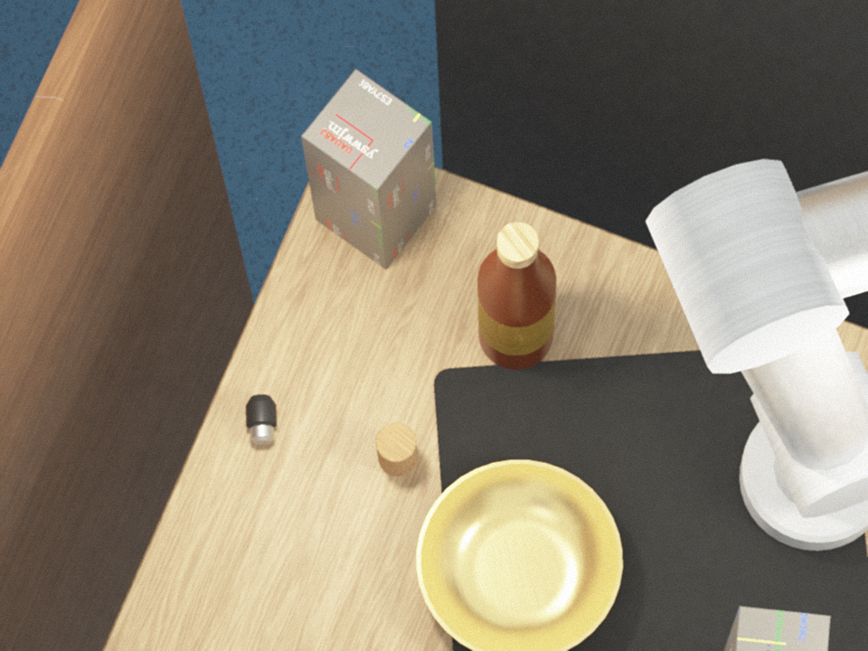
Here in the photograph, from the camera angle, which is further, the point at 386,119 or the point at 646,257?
the point at 646,257

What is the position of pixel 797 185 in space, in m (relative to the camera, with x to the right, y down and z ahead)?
(0.340, -0.131, 3.008)

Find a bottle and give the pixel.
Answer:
(516, 299)

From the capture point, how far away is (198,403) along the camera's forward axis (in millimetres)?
3182

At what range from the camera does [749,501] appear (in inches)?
98.25

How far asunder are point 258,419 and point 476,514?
0.187 meters

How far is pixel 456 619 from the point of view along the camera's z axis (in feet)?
8.127

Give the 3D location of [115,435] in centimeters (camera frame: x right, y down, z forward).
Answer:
(-28.4, 9.8, 286.6)

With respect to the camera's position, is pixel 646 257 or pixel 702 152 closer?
pixel 646 257

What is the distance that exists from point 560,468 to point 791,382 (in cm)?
47.1

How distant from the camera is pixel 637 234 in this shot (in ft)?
10.882

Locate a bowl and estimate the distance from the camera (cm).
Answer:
[519,559], 250.7 cm

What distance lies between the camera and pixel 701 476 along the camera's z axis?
2.528 m

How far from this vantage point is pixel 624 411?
2.544 meters

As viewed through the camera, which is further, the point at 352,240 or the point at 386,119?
the point at 352,240

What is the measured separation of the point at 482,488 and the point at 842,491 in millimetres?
300

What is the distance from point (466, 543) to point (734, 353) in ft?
2.230

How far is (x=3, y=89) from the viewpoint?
3610mm

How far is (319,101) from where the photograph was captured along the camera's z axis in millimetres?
3598
